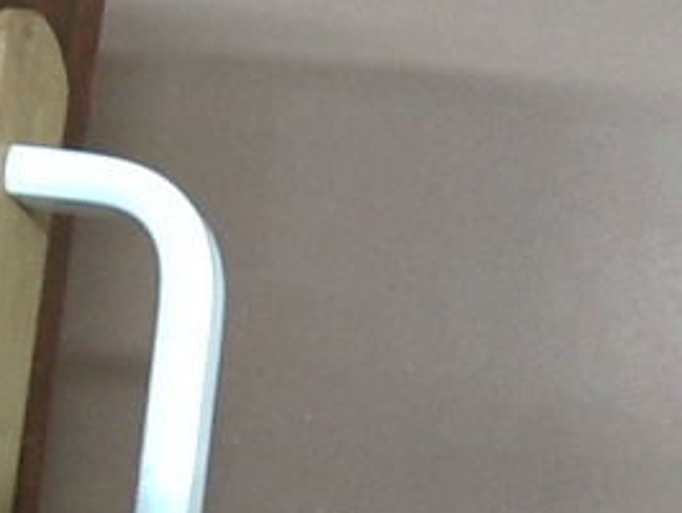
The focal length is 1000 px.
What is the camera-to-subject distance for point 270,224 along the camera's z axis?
0.963 ft

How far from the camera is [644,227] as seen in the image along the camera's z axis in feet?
0.909

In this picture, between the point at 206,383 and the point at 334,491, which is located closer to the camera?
the point at 206,383

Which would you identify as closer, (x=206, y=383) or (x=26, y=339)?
(x=206, y=383)

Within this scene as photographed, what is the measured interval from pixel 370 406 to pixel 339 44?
10.6cm

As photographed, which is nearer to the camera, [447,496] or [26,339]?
[26,339]

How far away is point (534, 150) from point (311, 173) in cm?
6.5

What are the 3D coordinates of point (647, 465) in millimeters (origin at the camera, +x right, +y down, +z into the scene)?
(85, 58, 265)

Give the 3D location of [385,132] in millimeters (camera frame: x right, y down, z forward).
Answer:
(14, -36, 293)

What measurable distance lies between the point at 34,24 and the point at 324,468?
0.158m

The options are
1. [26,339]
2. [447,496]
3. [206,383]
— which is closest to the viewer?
[206,383]

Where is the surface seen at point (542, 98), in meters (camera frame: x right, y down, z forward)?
(0.059, -0.046, 0.288)

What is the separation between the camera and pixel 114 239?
0.299 meters

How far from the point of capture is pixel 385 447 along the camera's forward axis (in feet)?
0.910

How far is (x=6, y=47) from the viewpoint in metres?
0.151

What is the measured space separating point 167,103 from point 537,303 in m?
0.123

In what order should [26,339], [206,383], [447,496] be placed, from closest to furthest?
[206,383], [26,339], [447,496]

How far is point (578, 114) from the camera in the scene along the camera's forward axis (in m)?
0.286

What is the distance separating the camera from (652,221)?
27.7cm

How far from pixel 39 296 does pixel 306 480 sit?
0.131 metres

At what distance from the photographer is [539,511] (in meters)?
0.268

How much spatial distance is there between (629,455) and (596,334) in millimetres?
35

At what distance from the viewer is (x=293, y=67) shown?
0.301 m
